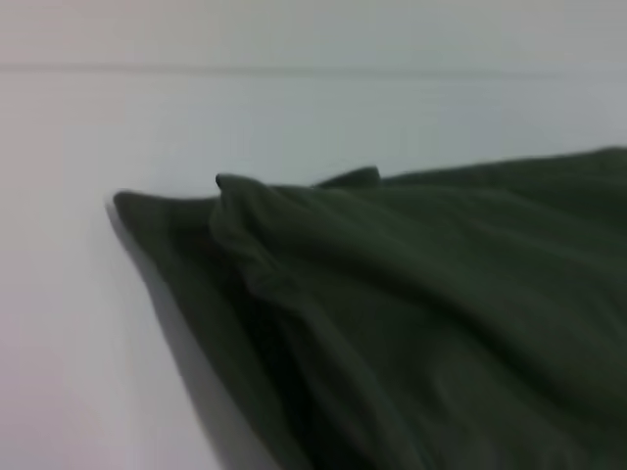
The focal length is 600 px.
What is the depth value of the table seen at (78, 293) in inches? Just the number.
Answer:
9.7
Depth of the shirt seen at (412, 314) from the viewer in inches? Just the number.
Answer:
11.2
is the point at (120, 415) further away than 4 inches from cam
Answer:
Yes.
